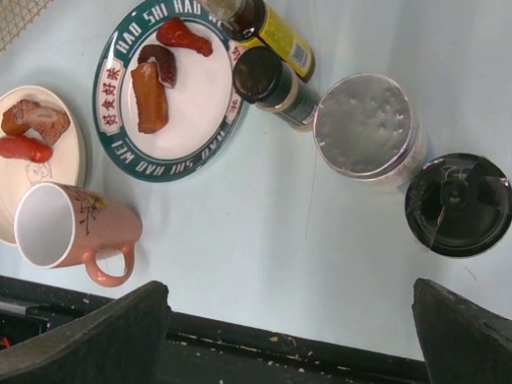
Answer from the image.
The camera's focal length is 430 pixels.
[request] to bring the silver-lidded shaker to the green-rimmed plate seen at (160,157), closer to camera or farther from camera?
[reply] farther
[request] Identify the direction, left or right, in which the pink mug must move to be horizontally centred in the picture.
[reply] right
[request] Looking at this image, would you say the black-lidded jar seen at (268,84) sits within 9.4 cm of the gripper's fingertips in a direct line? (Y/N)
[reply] N
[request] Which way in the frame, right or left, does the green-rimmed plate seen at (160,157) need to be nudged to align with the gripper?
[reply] right
